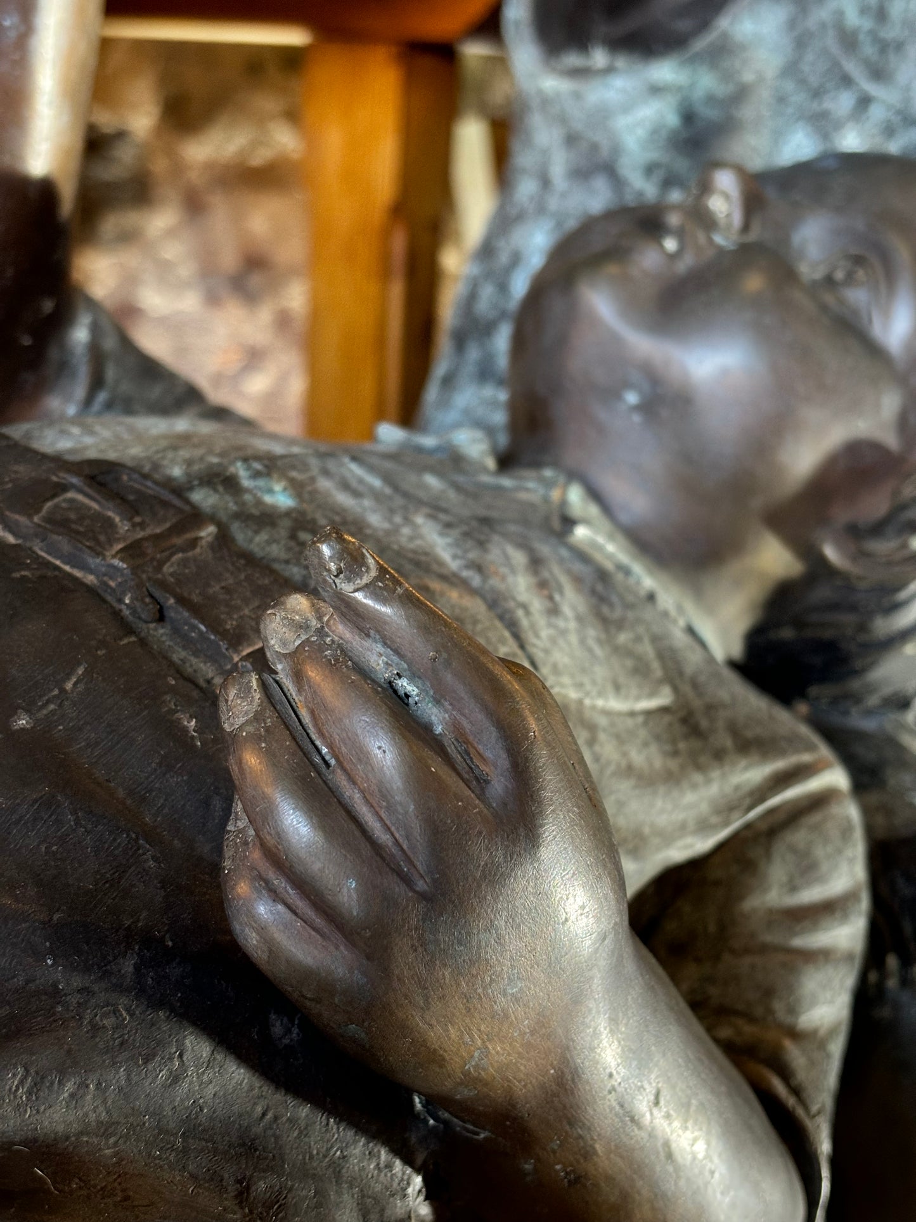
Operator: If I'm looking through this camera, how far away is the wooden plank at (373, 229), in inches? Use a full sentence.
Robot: The depth of the wooden plank at (373, 229) is 42.8 inches.
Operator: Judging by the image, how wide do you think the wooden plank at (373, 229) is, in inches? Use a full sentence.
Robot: Edge to edge, the wooden plank at (373, 229) spans 3.0 inches.
